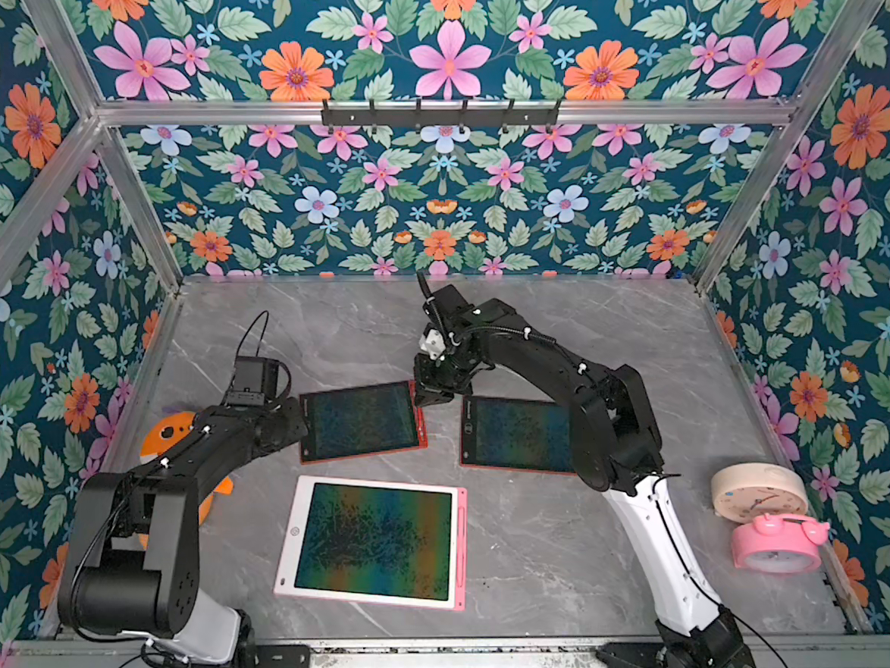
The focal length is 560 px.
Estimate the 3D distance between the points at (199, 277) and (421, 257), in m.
0.507
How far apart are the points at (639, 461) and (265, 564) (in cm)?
56.8
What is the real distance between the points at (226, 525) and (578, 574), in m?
0.557
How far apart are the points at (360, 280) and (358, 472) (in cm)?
47.3
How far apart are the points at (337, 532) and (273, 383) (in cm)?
27.5
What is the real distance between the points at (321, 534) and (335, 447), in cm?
15.3
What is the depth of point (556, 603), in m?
0.817
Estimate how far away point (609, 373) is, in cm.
65.1
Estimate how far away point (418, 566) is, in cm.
84.8
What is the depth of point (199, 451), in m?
0.568
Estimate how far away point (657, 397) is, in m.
1.041
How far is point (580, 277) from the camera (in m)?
1.267
